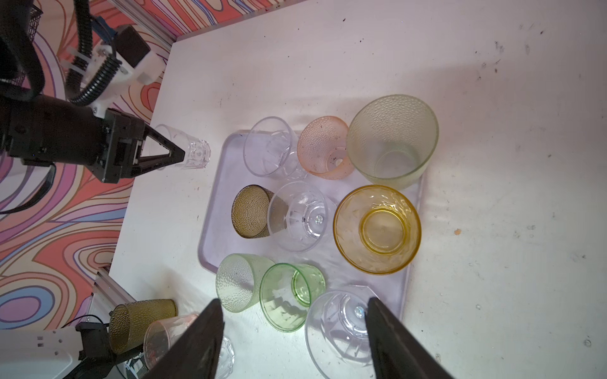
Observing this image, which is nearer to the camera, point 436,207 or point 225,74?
point 436,207

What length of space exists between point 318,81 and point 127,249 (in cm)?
65.1

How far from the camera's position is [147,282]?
1.732ft

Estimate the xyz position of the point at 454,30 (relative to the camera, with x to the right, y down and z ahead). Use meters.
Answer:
(0.226, -0.206, 0.294)

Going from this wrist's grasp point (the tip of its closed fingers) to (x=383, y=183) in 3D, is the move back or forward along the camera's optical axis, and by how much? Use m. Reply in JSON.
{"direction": "forward", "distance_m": 0.117}

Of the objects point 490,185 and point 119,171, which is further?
point 490,185

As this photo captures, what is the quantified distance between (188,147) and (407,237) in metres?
0.33

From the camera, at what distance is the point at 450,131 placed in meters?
0.27

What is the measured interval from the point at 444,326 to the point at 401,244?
0.305 feet

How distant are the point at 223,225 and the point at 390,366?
39.9 cm

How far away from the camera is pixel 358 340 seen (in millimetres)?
272

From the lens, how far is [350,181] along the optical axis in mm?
323

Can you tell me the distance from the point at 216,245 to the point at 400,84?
42.1 cm

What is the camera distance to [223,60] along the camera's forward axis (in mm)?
539

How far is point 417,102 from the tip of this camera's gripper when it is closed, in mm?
196

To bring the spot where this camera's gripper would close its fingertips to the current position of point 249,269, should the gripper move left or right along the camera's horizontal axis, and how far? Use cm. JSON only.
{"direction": "left", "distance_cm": 5.6}

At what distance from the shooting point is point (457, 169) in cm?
26.3

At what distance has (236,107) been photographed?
48.3cm

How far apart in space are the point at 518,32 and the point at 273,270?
0.41 meters

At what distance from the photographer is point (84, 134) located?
0.21 metres

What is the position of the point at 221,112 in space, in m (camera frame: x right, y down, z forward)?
(-0.167, -0.171, 0.507)

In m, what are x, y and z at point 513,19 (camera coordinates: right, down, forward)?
(0.276, -0.197, 0.264)

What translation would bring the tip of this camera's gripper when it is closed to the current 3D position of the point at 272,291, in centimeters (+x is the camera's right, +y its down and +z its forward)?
(-2.5, 8.1, 19.8)

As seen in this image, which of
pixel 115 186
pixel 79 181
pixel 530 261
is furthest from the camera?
pixel 115 186

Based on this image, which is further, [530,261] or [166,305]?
[166,305]

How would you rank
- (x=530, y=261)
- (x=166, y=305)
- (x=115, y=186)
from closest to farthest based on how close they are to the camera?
(x=530, y=261) → (x=166, y=305) → (x=115, y=186)

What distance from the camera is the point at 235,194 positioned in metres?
0.43
